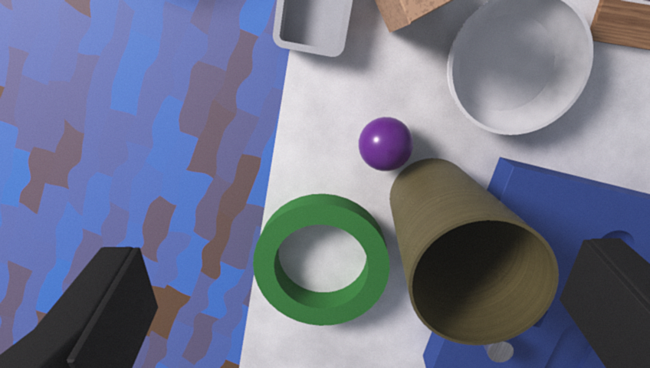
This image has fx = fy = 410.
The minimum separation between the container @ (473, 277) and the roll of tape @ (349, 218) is 1.4 centimetres.
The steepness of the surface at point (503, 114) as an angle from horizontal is 46 degrees.
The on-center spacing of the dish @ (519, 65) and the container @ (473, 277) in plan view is 11.3 centimetres.
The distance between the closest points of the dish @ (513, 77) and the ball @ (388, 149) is 3.6 centimetres.
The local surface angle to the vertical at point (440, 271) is 2 degrees.
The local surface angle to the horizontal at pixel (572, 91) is 80 degrees.
